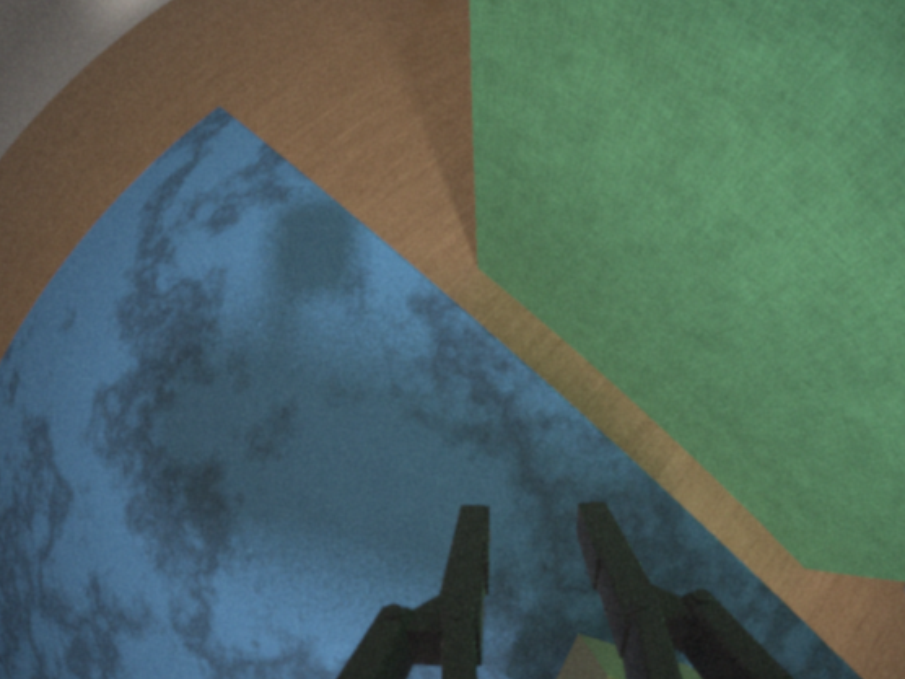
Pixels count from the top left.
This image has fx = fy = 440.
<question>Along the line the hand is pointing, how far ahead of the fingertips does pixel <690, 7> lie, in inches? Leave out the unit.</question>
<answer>7.1</answer>
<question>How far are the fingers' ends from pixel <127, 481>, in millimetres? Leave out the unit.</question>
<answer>249</answer>
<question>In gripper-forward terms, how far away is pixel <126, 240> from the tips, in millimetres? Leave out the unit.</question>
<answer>128</answer>
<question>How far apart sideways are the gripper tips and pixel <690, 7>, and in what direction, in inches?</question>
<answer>right: 6.0</answer>
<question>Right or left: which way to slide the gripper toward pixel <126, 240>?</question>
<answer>left</answer>
